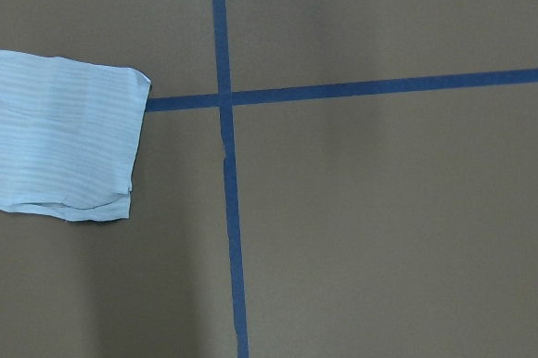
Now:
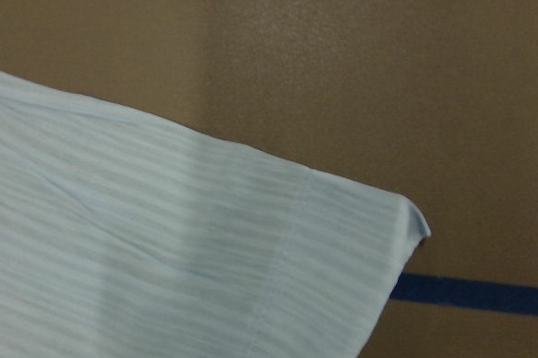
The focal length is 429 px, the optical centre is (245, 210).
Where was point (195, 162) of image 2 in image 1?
[42, 70]
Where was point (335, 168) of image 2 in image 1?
[104, 62]
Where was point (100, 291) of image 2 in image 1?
[11, 136]
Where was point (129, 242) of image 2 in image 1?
[20, 112]
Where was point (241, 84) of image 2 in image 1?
[56, 31]
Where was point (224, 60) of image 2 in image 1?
[47, 21]
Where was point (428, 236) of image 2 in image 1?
[150, 83]
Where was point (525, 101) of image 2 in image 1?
[182, 16]
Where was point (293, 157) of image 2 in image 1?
[85, 60]
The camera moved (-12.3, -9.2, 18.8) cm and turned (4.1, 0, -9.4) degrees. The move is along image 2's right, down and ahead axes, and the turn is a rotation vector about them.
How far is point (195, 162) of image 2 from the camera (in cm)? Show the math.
In image 1: (42, 70)
Lens distortion: small
Without the rotation = (42, 70) rotated by (-4.1, 0, 9.4) degrees = (69, 73)
Shift in x = 69 − 195 = -126 px
Pixels from centre = 69 − 245 = -176 px
Depth = (focal length × move right − pixels from centre × move ahead) / shift = (429 × (-12.3) − (-176) × 18.8) / (-126) = (-5276.7 − (-3308.8)) / (-126) = -1967.9 / (-126) = 15.6 cm
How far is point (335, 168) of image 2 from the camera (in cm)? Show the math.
In image 1: (104, 62)
Lens distortion: small
Without the rotation = (104, 62) rotated by (-4.1, 0, 9.4) degrees = (130, 75)
Shift in x = 130 − 335 = -205 px
Pixels from centre = 130 − 245 = -115 px
Depth = (focal length × move right − pixels from centre × move ahead) / shift = (429 × (-12.3) − (-115) × 18.8) / (-205) = (-5276.7 − (-2162)) / (-205) = -3114.7 / (-205) = 15.2 cm
